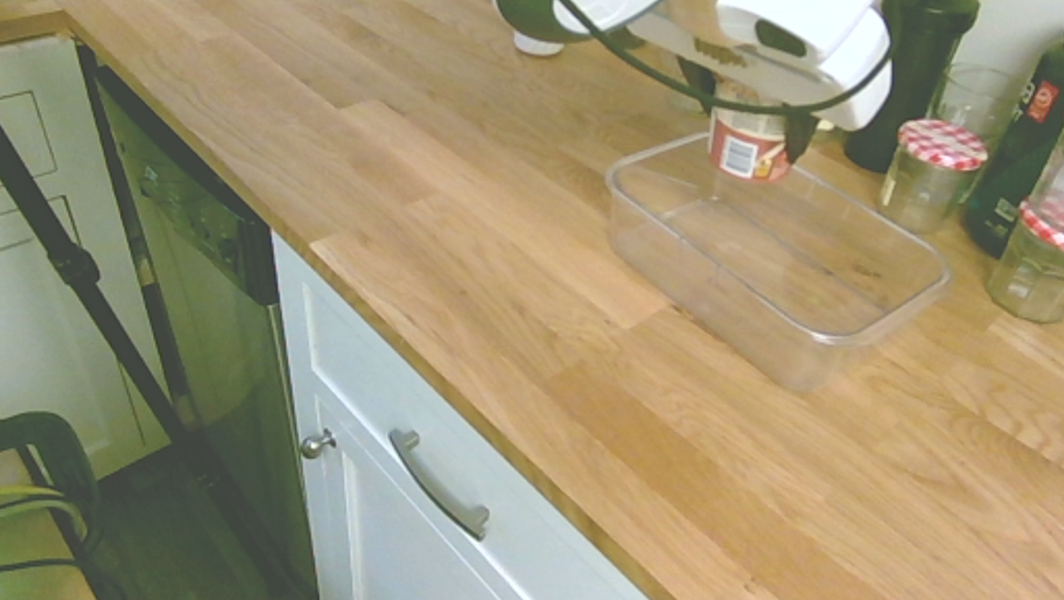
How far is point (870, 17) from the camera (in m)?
0.47
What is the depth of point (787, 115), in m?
0.58
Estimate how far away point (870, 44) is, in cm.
46.9
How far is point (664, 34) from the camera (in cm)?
58.3
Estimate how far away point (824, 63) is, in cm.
46.8
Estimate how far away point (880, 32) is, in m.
0.47
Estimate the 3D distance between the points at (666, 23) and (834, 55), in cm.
14.0
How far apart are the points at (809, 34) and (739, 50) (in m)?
0.09
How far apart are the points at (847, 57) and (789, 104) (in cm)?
9.8
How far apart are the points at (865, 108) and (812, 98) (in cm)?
3.7
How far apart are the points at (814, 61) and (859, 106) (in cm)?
4.6
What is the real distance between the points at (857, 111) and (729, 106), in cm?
17.1
